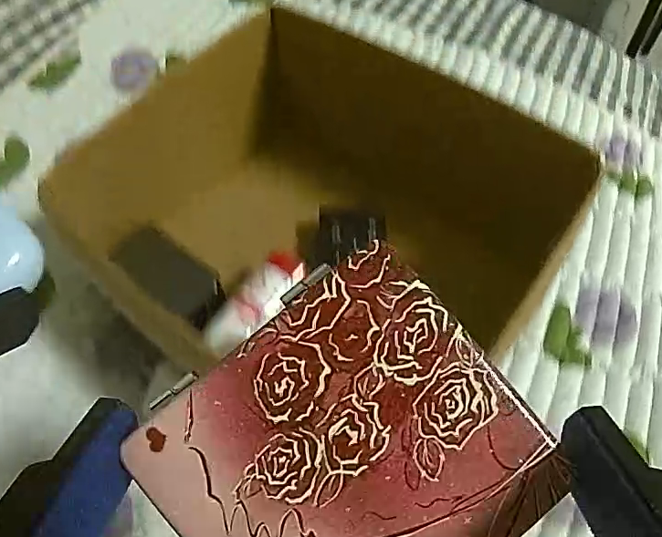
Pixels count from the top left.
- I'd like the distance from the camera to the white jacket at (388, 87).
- Not in this picture.
- Say how far the point at (0, 217) is from the point at (34, 136).
- 0.257 m.
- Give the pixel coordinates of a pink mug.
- No pink mug in view.
